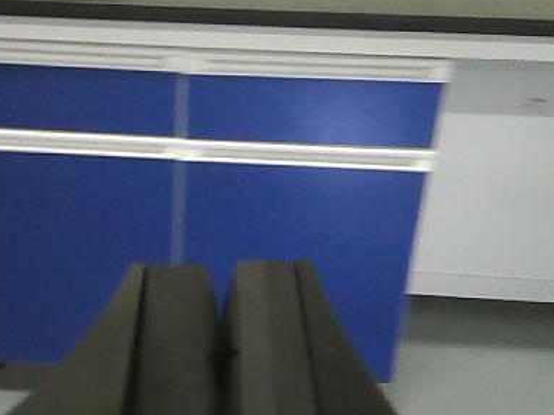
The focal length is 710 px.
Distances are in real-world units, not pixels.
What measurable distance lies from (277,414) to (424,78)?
1028mm

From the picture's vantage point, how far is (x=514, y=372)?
61.27 inches

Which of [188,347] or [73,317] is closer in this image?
[188,347]

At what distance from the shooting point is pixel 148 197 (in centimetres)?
114.6

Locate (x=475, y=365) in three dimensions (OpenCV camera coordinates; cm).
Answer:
(40.5, 32.1, 156.4)

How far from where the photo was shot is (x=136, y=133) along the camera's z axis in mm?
1089

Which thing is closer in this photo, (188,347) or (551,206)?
(188,347)

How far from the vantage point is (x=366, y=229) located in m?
1.191

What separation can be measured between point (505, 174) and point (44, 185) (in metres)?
0.953

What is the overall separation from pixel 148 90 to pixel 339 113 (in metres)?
0.292

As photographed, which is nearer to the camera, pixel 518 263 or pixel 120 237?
pixel 120 237

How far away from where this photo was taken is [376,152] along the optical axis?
112.0 cm

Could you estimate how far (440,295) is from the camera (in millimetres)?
1717

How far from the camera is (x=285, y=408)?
83 mm

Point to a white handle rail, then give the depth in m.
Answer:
(181, 149), 1.106 m

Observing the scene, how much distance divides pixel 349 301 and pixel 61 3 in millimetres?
683

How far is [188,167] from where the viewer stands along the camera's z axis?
3.680 ft

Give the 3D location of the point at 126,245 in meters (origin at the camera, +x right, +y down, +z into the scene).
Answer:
(-0.251, 0.063, 1.188)
